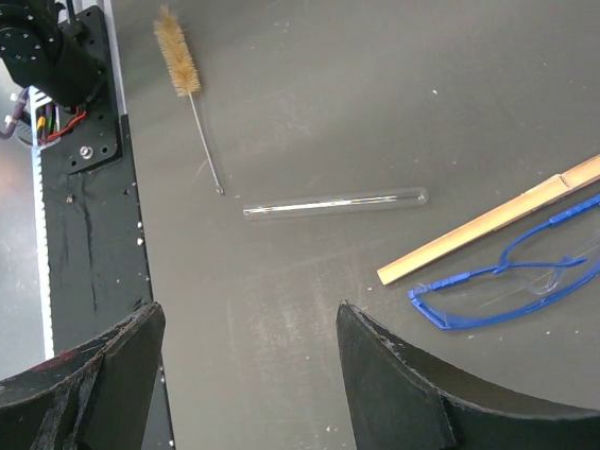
Prompt: If the gripper sweeps from the far right of the camera view to the far left, does it pass the wooden stick at (x=559, y=186) before or after passing its current position?
Response: before

Prompt: Numbering them 1 and 2 from the left in this photo, which gets number 1, the wooden stick at (x=559, y=186) or the tan bristle brush at (x=167, y=27)?
Response: the tan bristle brush

Prompt: If only the right half of the picture were blacked out, would the tan bristle brush at (x=167, y=27) be mostly blacked out too?
Response: no

